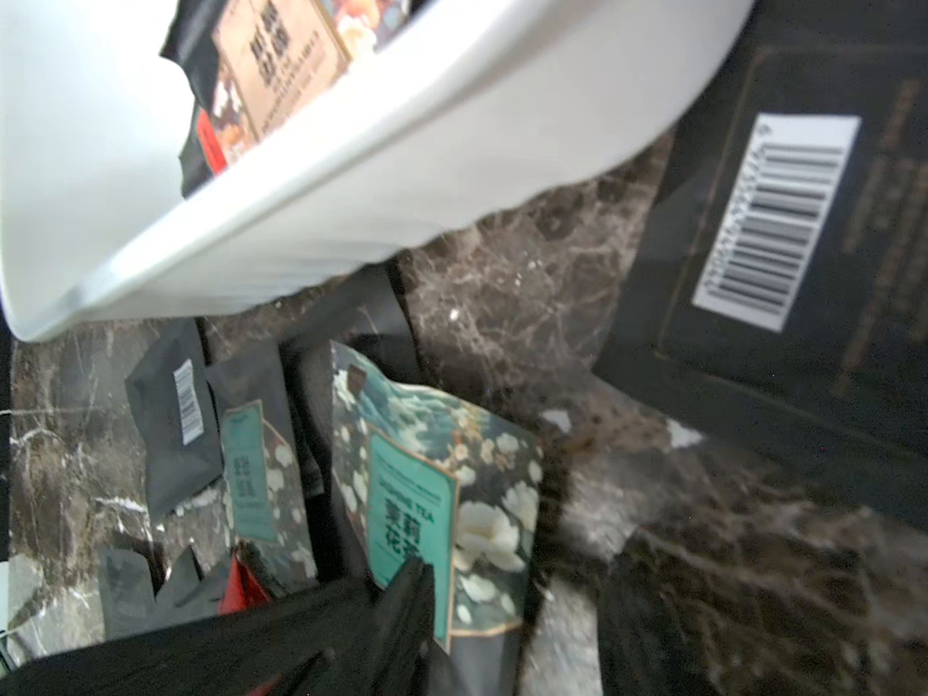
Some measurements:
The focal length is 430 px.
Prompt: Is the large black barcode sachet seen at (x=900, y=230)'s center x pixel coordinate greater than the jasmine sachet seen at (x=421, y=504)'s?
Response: Yes

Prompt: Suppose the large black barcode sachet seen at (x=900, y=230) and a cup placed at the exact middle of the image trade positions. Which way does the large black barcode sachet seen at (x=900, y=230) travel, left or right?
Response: Left

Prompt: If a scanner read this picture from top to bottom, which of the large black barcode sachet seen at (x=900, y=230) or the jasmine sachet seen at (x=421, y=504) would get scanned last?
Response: The jasmine sachet

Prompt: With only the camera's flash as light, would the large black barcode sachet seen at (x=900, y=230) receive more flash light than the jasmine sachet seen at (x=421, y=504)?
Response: Yes

